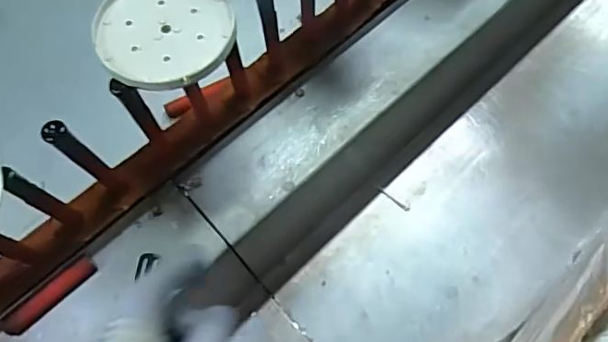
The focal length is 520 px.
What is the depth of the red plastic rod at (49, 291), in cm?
50.8
